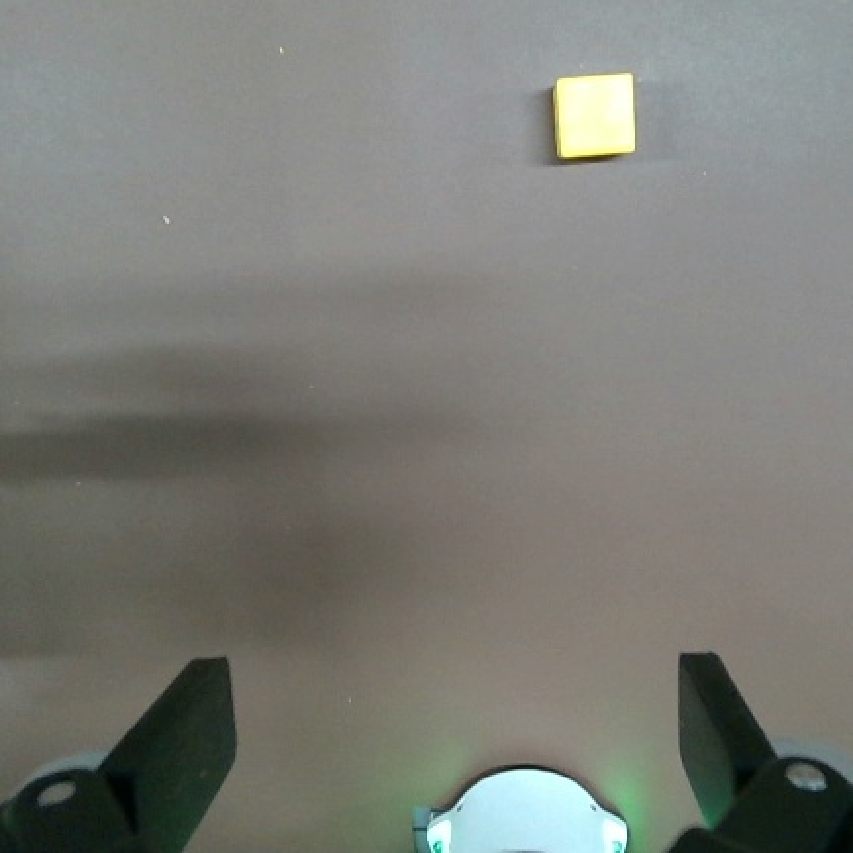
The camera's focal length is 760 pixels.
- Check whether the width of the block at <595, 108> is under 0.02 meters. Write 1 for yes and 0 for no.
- 0
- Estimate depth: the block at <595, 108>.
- The block at <595, 108> sits about 502 millimeters away.
